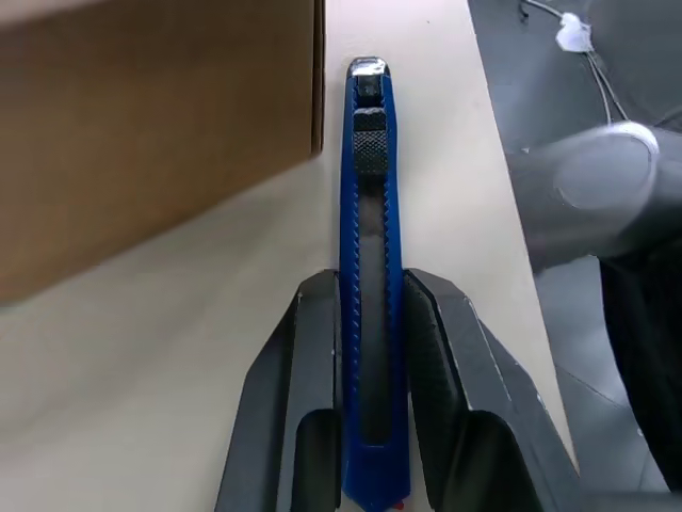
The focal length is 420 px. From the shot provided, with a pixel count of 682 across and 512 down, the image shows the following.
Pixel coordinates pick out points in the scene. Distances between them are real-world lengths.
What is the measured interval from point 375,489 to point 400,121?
0.103 meters

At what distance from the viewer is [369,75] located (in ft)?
0.379

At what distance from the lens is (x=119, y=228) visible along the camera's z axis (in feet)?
0.322

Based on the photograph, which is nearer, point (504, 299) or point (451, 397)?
point (451, 397)

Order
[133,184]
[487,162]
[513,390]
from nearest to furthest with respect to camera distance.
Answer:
[513,390]
[133,184]
[487,162]

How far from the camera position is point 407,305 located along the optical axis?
8.7cm

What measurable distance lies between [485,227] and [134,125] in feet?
0.289

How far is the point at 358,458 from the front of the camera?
0.081 m

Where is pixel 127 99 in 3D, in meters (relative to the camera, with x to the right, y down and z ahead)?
(-0.036, -0.027, 0.071)

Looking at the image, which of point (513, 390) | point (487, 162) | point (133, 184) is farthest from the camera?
point (487, 162)

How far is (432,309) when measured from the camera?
0.247ft

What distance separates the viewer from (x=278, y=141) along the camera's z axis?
0.107m

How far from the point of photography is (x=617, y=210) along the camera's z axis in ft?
0.815

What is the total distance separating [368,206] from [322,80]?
3.2 cm

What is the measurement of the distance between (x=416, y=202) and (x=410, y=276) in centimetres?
3.4

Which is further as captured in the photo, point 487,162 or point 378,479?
point 487,162

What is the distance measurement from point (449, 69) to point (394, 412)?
0.375 feet

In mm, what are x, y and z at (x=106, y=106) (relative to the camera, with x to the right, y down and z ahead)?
(-40, -26, 70)

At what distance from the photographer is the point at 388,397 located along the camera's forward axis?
0.087 m

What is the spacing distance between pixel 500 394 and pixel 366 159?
6.6cm

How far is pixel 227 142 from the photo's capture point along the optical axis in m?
0.094

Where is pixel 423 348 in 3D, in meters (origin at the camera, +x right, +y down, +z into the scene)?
(0.015, 0.016, 0.074)

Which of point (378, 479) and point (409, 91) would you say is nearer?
point (378, 479)
